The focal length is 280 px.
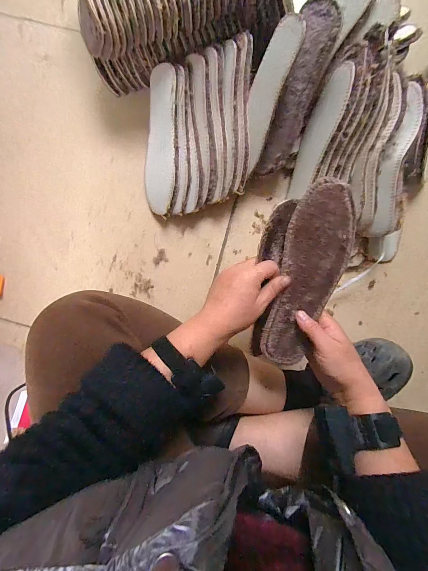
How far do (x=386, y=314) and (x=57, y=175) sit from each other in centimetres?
71.5

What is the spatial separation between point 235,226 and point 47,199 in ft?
1.304

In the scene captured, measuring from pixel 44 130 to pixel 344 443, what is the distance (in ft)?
2.496

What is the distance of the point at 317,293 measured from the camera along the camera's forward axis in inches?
14.49

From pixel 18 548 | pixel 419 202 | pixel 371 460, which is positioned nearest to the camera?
pixel 18 548

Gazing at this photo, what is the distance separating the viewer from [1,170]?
595 millimetres

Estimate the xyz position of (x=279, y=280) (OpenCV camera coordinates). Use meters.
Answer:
(0.085, -0.007, 0.365)

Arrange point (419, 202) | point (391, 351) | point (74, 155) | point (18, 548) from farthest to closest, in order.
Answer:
1. point (74, 155)
2. point (419, 202)
3. point (391, 351)
4. point (18, 548)

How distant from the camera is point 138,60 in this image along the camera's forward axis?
490 mm

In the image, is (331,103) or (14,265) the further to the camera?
(14,265)

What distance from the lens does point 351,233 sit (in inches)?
13.88

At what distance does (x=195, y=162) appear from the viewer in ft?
1.650

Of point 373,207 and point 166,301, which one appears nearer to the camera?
point 373,207

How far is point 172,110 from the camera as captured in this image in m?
0.484

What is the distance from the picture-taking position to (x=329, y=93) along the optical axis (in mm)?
447

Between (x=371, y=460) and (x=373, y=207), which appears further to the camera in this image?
(x=373, y=207)

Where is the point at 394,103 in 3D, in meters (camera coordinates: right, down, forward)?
(0.276, -0.278, 0.429)

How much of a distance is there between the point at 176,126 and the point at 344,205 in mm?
323

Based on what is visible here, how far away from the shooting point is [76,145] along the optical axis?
58.2cm

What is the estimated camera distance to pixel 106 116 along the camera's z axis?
0.572 metres

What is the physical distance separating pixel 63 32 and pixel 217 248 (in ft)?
1.832

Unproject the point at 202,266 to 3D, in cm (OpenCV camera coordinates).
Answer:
(-2.2, -3.8, 55.9)

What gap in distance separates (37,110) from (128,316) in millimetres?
514
